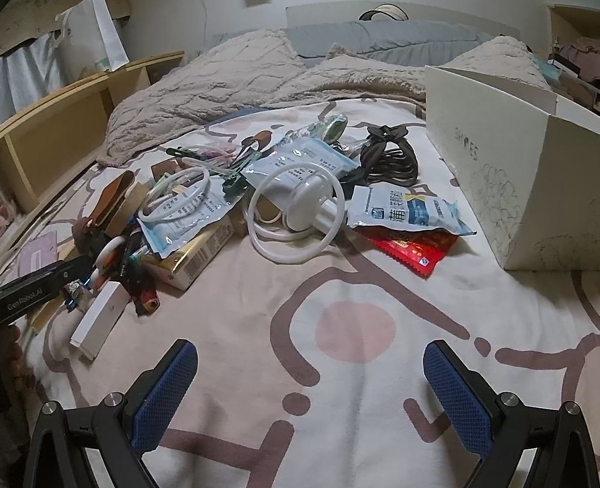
What's the camera's distance to the point at (317, 140), in centimeters? Number only.
=> 26.4
Depth ordering question: the point at (394, 57) in front of the point at (163, 237) relative to the camera? Return a boolean.
=> false
From the camera's point of view, which is nearer: the point at (186, 79) or the point at (167, 318)?
=> point at (167, 318)
Report the depth value at the point at (337, 263). In centimeters, please. Number only.
=> 18.2
From the camera's point of view, is the point at (275, 450) more than 20 cm away? Return a boolean.
=> false
